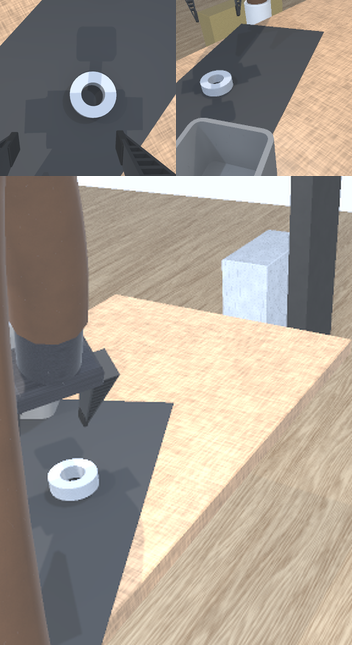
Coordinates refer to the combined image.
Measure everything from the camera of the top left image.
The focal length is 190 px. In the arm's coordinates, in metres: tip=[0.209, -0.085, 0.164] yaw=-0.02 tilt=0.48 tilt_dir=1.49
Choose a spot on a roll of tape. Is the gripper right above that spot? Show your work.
Roll of tape: pixel (99, 83)
Going straight down, the gripper lands at: (69, 132)
Error right in the picture ≈ 0.040 m
Error up in the picture ≈ 0.065 m
Picture right, in the arm's axes = (cos(yaw), sin(yaw)) = (cos(-0.02), sin(-0.02)) = (1.000, -0.020)
Picture up, in the arm's axes = (-sin(yaw), cos(yaw)) = (0.020, 1.000)
Move = error right × picture right + error up × picture up = 0.040 × (1.000, -0.020) + 0.065 × (0.020, 1.000) = (0.041, 0.064) m
Target = tip + move = (0.209, -0.085) + (0.041, 0.064) = (0.250, -0.021) m
Distance to move = √(0.041² + 0.064²) = 0.076 m
Lined up (within 0.02 m)? 0.076 ≥ 0.02, so no
